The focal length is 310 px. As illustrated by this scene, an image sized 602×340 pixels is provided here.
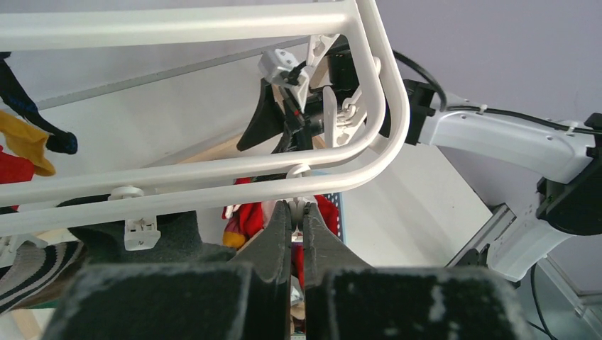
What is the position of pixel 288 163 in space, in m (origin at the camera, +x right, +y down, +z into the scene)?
(-0.006, -0.003, 0.131)

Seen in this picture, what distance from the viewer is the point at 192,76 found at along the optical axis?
718 mm

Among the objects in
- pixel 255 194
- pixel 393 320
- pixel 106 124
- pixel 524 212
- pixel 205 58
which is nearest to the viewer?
pixel 393 320

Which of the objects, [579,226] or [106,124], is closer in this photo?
[579,226]

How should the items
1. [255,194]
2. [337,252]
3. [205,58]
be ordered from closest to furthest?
[337,252] → [255,194] → [205,58]

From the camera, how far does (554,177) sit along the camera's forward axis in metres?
0.350

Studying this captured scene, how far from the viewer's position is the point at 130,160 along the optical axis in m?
0.581

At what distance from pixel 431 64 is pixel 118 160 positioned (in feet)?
2.659

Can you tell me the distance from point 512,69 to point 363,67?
2.435ft

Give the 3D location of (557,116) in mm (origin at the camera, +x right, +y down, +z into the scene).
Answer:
(569, -123, 673)

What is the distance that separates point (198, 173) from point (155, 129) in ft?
1.883

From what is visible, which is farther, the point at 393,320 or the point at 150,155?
the point at 150,155

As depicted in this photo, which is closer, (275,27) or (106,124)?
(275,27)

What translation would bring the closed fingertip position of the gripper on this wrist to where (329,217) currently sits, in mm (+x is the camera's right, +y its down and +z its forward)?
(52, 71, 433)

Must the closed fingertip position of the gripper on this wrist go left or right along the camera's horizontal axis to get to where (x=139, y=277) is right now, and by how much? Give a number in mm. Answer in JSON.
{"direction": "left", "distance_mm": 16}

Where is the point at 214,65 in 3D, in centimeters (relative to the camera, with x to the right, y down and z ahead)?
(-22.0, -26.4, 75.6)

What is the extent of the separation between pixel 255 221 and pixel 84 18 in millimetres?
391

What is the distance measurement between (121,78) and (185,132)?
184 millimetres

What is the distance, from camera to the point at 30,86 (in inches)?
21.54

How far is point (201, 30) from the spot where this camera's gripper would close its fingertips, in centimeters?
10.2

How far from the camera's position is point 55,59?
54.2 cm

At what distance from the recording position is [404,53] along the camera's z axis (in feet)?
2.944

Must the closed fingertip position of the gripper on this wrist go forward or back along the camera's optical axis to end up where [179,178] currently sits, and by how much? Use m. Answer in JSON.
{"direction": "back", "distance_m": 0.028}

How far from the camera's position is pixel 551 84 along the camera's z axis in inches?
25.94

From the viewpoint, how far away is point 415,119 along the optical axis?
385 mm

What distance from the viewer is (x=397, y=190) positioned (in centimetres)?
75.9

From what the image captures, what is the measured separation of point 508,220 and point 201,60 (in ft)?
3.017
